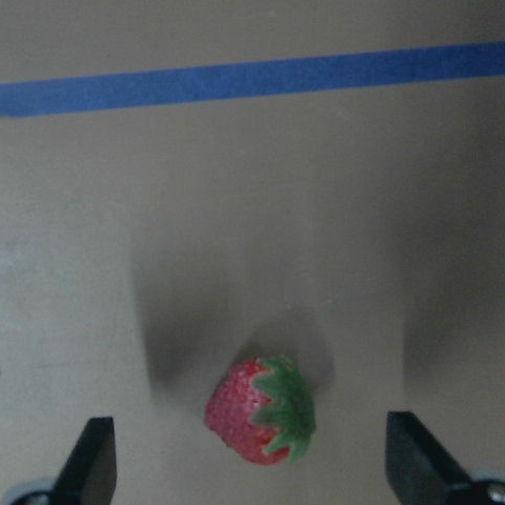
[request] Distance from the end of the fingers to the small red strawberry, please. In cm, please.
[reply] 2.0 centimeters
